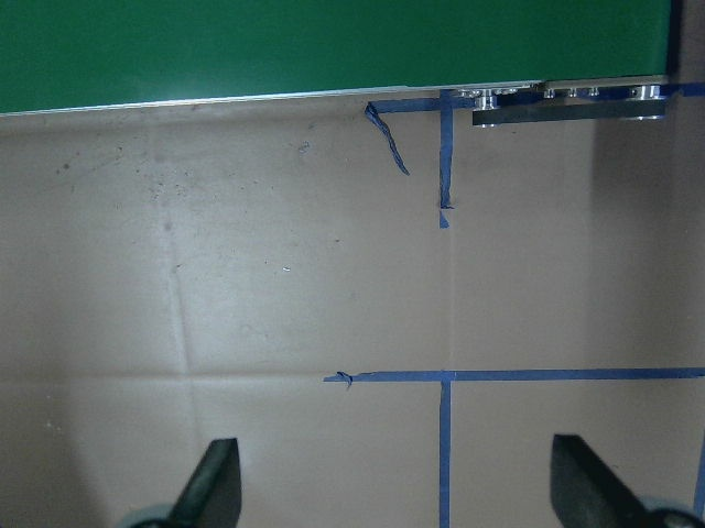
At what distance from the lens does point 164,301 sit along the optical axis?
47.5 centimetres

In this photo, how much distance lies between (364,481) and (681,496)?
0.303 metres

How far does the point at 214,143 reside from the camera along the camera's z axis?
435 mm

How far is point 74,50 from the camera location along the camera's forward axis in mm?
355

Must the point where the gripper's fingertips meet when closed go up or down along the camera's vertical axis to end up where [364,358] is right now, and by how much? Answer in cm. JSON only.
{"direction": "down", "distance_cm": 2.9}

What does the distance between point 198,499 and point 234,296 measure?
1.195 ft

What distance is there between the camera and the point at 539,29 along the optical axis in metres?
0.329

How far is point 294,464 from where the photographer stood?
50.8 centimetres

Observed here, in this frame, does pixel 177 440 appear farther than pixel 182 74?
Yes

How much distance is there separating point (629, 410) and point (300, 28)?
0.428 m

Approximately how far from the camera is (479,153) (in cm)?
42.0

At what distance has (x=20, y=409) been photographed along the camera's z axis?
51.7 cm

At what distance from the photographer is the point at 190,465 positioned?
1.699 ft

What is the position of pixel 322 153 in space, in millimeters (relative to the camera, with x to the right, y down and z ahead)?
(-27, -93, 430)

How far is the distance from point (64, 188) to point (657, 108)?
0.473 m

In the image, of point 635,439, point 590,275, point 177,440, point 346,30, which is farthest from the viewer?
point 177,440

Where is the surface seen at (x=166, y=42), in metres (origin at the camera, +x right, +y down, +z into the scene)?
(-0.128, -0.152, 0.349)

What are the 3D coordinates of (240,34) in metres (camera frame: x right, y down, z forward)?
(-0.077, -0.155, 0.344)

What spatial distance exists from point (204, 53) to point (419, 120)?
0.562ft

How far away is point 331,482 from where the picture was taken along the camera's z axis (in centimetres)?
51.0

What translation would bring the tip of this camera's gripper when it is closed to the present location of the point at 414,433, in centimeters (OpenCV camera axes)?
(4.5, 10.5, 32.9)

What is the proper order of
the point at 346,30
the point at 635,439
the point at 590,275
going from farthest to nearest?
1. the point at 635,439
2. the point at 590,275
3. the point at 346,30

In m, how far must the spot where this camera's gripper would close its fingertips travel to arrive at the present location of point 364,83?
0.257

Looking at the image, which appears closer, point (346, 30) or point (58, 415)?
point (346, 30)

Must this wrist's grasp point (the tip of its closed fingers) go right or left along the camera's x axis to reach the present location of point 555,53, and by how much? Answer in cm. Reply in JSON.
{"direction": "right", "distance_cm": 11.8}

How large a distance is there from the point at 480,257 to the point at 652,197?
0.146 meters

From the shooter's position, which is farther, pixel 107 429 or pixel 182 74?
pixel 107 429
